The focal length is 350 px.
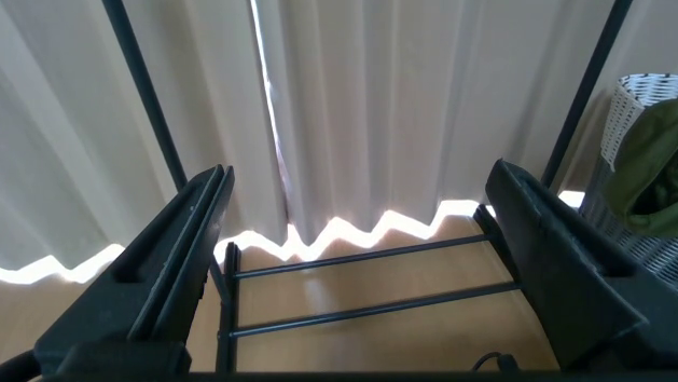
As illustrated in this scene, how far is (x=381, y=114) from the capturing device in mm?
797

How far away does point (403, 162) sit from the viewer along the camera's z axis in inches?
35.59

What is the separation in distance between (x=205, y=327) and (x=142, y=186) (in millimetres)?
372

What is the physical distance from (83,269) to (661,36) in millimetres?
1532

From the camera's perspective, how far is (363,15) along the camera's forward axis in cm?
63.6

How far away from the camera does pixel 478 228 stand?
1036 millimetres

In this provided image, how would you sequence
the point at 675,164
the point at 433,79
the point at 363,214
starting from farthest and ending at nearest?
the point at 363,214 > the point at 433,79 > the point at 675,164

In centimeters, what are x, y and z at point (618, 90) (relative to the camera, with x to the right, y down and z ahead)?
(59.2, -21.4, 74.8)

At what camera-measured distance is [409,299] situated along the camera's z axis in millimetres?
870

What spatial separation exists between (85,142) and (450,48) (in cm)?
78.2

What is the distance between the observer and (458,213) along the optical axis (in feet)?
3.527

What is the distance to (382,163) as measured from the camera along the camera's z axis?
0.890m

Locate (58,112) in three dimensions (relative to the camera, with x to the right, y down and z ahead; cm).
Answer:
(-55.8, -15.6, 68.4)

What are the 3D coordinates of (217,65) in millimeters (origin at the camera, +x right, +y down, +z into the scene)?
(-243, -252, 694)

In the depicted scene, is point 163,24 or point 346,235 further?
point 346,235

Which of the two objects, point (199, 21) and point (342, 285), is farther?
point (342, 285)

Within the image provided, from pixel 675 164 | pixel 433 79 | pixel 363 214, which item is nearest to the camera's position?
pixel 675 164

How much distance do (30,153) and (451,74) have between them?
0.936m

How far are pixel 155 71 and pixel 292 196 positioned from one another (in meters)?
0.403

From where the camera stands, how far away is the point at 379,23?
670 mm

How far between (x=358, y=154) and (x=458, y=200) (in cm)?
37.7

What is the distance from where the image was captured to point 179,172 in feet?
1.952

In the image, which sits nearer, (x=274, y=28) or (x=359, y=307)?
(x=274, y=28)
